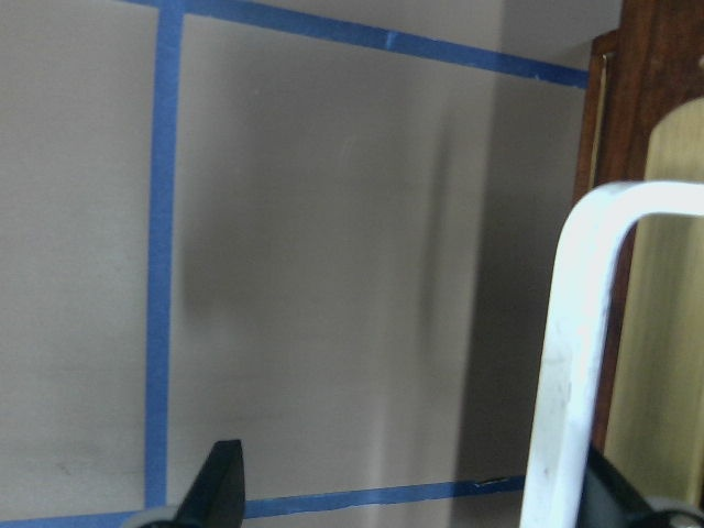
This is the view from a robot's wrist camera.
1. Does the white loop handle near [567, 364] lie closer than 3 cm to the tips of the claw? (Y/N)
N
